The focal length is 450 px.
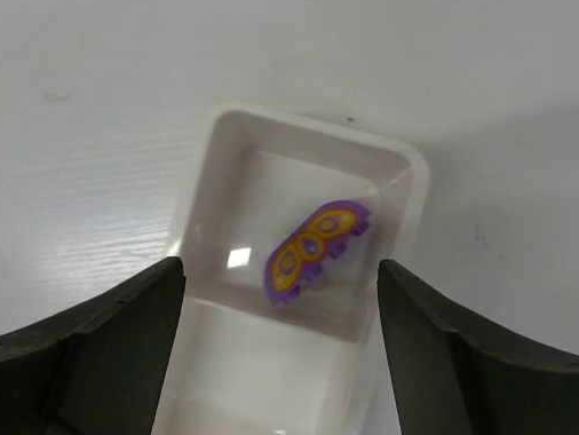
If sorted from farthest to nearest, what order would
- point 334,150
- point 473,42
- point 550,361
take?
point 473,42
point 334,150
point 550,361

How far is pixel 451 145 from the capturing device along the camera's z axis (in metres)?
0.24

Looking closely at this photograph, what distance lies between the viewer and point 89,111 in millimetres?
252

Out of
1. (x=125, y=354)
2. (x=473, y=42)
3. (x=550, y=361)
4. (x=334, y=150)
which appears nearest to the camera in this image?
(x=550, y=361)

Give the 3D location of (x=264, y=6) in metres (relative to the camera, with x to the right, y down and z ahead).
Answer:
(-0.014, -0.118, 0.248)

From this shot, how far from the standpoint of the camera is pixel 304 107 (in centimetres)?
24.7

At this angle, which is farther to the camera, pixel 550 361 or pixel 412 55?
pixel 412 55

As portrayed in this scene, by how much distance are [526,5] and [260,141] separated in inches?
6.54

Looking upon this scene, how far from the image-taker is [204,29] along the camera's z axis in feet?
0.82

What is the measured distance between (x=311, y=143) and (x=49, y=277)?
0.17 m

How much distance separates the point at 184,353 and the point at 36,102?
16.4cm

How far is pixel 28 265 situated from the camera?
0.832 ft

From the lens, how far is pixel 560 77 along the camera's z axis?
0.24 metres

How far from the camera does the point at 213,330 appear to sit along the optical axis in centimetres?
24.6

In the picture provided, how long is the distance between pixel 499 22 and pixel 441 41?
0.03 metres

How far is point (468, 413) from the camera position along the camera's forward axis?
7.0 centimetres

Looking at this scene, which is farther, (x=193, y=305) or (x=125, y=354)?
(x=193, y=305)

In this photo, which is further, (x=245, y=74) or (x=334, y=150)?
(x=245, y=74)

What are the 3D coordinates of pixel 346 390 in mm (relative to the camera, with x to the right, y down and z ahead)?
(26, 80, 206)

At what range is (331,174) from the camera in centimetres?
24.2

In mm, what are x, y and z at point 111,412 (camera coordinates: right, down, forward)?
(-37, 41, 94)

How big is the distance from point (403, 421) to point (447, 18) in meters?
0.22

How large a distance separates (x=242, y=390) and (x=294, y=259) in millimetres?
87
